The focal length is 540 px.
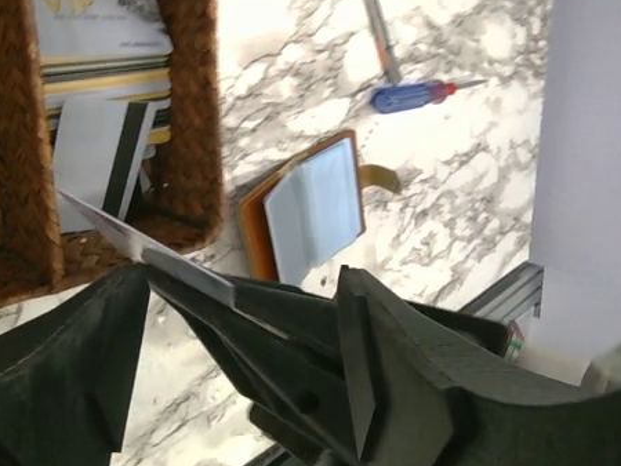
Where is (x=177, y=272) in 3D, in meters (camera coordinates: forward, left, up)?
(0.197, 0.049, -0.014)

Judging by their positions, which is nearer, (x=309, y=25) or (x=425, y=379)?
(x=425, y=379)

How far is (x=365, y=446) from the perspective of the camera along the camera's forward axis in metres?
0.127

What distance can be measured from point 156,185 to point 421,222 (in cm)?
34.6

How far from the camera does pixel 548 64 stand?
29.98 inches

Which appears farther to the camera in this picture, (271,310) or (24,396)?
(271,310)

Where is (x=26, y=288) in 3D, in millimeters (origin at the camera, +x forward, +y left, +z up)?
(231, 126, -25)

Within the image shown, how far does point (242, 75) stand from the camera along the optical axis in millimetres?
381

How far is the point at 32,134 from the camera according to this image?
224 millimetres

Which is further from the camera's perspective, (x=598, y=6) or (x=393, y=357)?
(x=598, y=6)

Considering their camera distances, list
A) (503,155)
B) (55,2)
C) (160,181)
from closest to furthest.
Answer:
(55,2) < (160,181) < (503,155)

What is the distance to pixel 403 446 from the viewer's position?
9.3cm

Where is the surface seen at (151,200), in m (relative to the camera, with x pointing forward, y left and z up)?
(0.342, 0.103, 0.021)

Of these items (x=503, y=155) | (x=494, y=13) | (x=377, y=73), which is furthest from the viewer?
(x=503, y=155)

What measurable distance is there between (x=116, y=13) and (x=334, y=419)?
0.762 feet

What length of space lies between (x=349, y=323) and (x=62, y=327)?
74 millimetres

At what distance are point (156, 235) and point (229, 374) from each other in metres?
0.109

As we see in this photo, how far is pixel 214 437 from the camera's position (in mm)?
450

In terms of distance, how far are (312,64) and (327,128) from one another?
0.057m

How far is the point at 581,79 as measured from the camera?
752 millimetres

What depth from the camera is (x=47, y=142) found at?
0.718 feet

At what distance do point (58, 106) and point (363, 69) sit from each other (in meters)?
0.288

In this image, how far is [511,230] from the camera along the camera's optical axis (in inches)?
31.14
